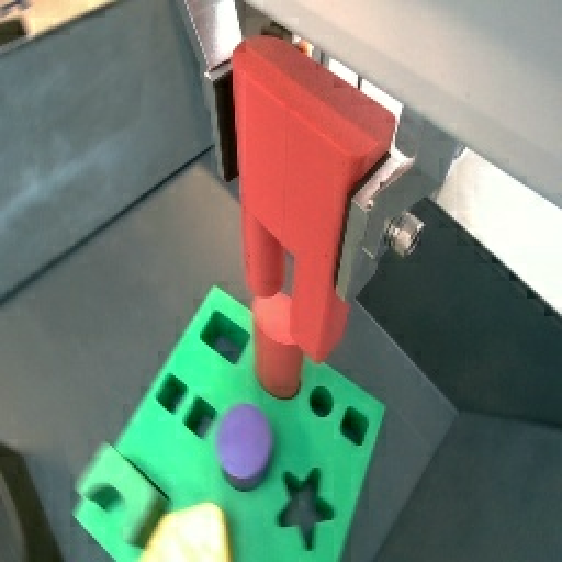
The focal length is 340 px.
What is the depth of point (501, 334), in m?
0.36
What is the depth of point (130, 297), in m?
0.48
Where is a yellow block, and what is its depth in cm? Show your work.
Pixel: (198, 534)
Endpoints: (154, 532), (225, 532)
Apparent size = 225 − 154 = 71 px
Real size ≈ 5.7 cm
Distance from the camera = focal length × real size ÷ apparent size = 340 × 5.7 ÷ 71 = 27.3 cm
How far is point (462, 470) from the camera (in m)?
0.37
